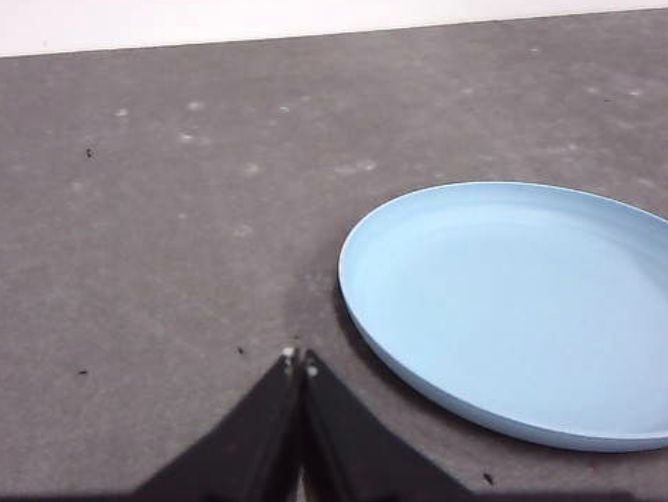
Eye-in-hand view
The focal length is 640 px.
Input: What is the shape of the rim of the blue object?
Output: Round, with a raised edge
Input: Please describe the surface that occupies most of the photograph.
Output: The surface is a flat, mottled, greyish-brown expanse with pale patches and a few small dark specks.
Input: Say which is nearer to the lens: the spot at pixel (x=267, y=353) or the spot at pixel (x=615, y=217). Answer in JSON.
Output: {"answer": "spot at pixel (x=267, y=353)"}
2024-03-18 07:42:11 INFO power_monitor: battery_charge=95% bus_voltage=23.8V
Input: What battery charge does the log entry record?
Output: The log entry records a battery charge of 95%.
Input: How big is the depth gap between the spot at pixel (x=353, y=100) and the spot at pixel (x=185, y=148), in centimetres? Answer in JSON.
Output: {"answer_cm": 9.9}
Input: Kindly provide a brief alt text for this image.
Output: Empty light blue plate beside dark gripper tips
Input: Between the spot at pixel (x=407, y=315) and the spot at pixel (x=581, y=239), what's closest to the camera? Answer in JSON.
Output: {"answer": "spot at pixel (x=407, y=315)"}
